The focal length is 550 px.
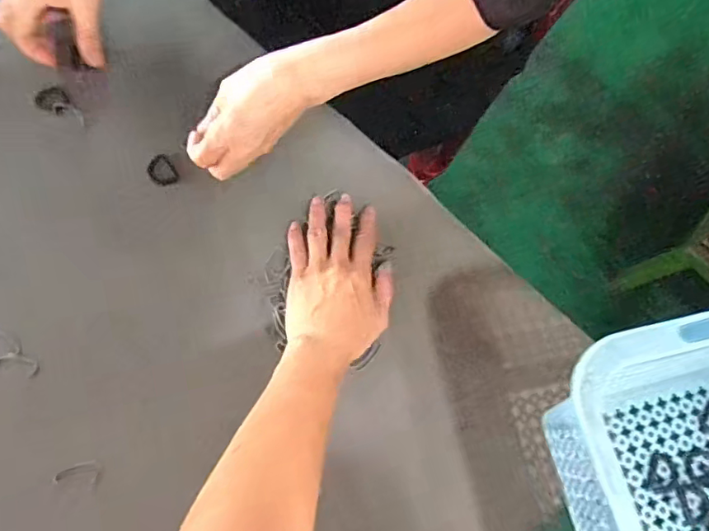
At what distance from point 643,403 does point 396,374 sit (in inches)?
8.00

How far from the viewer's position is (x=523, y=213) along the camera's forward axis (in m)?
1.254

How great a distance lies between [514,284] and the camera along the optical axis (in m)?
0.528

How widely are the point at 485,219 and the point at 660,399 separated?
88.2cm

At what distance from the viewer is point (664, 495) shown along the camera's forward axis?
1.386 feet

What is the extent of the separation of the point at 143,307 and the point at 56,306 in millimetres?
68

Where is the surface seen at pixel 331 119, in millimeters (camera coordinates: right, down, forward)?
(-23, -150, 563)

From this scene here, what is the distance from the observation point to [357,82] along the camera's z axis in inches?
19.46

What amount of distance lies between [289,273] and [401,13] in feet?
0.816

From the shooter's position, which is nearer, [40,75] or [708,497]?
[708,497]

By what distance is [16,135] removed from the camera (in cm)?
49.3

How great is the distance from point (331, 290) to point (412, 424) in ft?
0.462

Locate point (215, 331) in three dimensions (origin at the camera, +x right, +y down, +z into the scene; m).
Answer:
(-0.129, 0.061, 0.508)

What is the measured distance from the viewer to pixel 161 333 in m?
0.492

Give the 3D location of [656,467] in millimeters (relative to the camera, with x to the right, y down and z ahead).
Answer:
(237, 158, 429)

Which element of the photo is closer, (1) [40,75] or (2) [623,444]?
(2) [623,444]

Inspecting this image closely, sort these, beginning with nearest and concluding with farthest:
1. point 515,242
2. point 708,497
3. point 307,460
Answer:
point 307,460
point 708,497
point 515,242

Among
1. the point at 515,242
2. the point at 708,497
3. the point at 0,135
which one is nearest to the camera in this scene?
the point at 708,497

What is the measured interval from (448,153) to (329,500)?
0.707 meters

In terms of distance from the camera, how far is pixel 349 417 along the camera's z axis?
48.4 cm

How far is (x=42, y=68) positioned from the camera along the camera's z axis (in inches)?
20.67

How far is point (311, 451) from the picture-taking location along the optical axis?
34.4 cm

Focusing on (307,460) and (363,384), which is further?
(363,384)
